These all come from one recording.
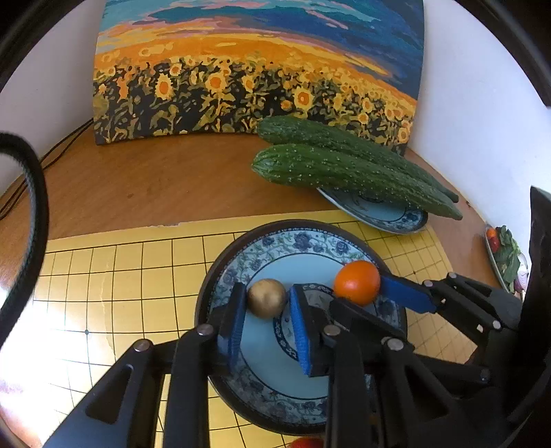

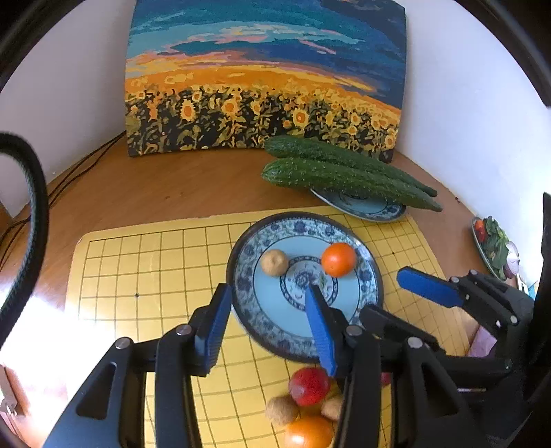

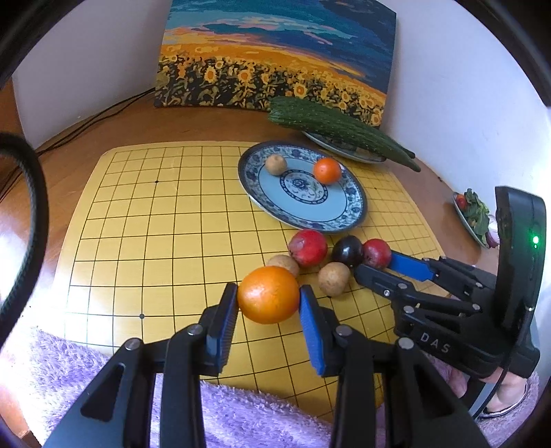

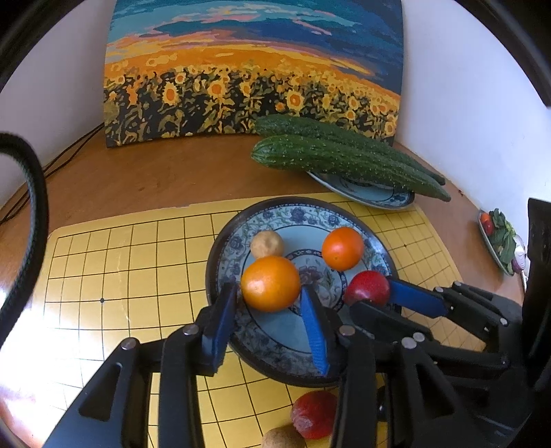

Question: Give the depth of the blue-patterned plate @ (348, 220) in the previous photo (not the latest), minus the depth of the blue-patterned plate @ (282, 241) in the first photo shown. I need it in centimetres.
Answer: 5.1 centimeters

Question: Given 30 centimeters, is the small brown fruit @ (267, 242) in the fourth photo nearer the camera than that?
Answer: Yes

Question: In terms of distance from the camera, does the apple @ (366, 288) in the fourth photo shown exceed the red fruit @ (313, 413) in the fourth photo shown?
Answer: Yes

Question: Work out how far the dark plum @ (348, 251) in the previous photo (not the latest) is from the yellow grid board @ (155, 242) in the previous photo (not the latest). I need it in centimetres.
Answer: 15.7 centimeters

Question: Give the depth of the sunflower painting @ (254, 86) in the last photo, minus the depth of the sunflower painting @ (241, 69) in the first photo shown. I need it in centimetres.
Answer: 4.6 centimeters

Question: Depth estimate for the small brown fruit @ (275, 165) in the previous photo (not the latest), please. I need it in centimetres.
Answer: 21.5 centimeters

